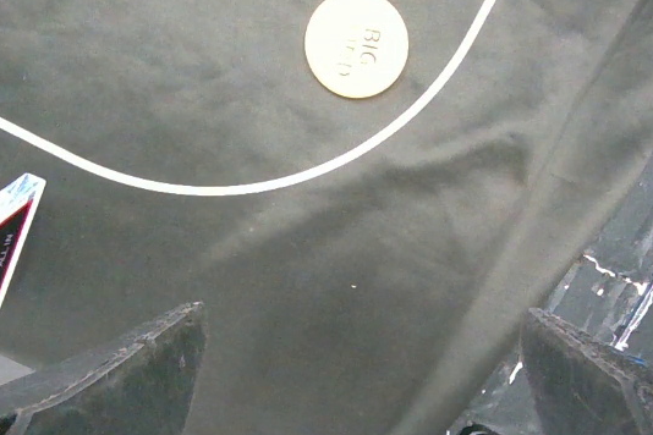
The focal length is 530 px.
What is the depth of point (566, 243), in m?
0.287
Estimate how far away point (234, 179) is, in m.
0.268
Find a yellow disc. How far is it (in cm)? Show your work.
Position in the image: (355, 40)
Endpoints: (305, 44), (407, 44)
Size in pixels = 407 − 305 = 102 px
Physical size ≈ 5.1 cm
Depth = focal length × physical size ÷ size in pixels = 530 × 5.1 ÷ 102 = 26.5 cm
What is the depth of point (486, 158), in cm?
27.6
